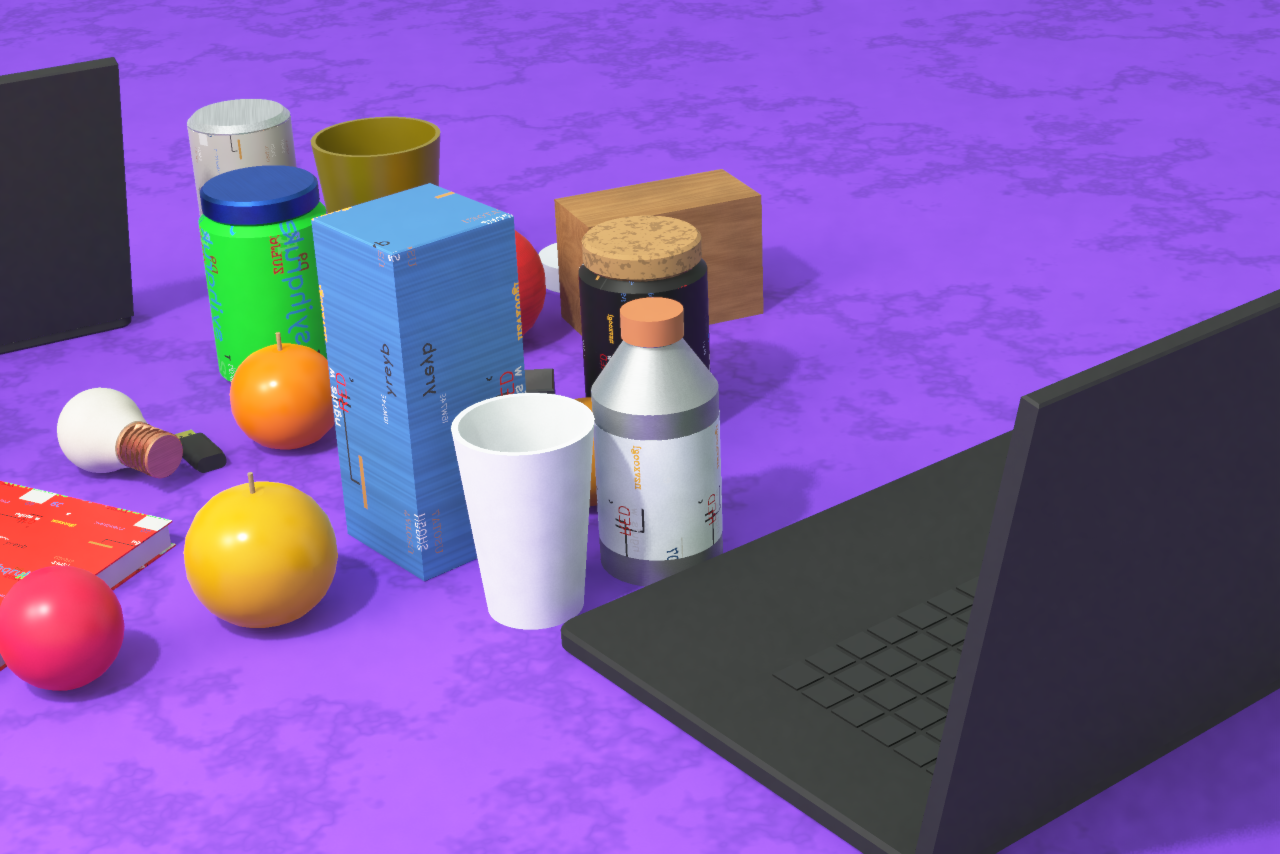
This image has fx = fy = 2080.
Estimate the distance that separates the bottle at pixel (656, 449) and pixel (165, 264). I need it in millimetres. -> 582
How far away from the viewer does pixel (165, 264) sit in millimetres? -> 1441
From this vantage point, how far off is the bottle at pixel (656, 449) in millimetres? -> 983
depth check: the cup at pixel (528, 503) vs the USB stick at pixel (201, 451), which is farther -> USB stick
distance from camera to the ball at pixel (60, 628) in millimetres? -> 921
